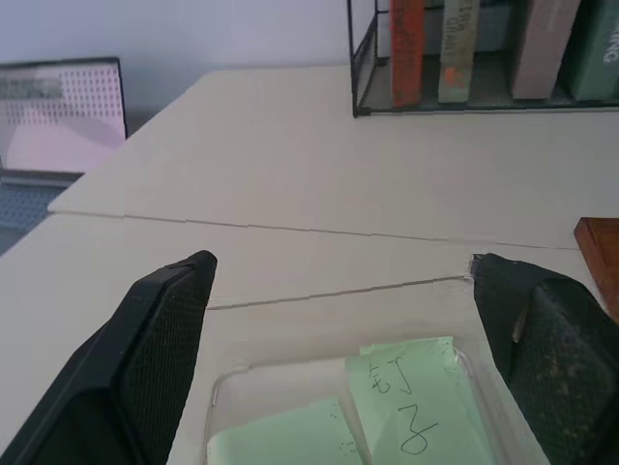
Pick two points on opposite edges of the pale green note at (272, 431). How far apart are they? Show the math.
Real size ≈ 6.3 cm
Opposite edges: (222, 431), (349, 431)
Size in pixels = 349 − 222 = 127 px
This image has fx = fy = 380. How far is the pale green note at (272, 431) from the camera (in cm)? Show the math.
Depth = focal length × real size / size in pixels = 380 × 6.3 / 127 = 18.9 cm
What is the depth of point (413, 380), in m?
0.190
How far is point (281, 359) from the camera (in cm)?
21.7
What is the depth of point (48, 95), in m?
0.692
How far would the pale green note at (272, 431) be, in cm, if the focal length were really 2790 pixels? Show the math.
Depth = focal length × real size / size in pixels = 2790 × 6.3 / 127 = 138.4 cm
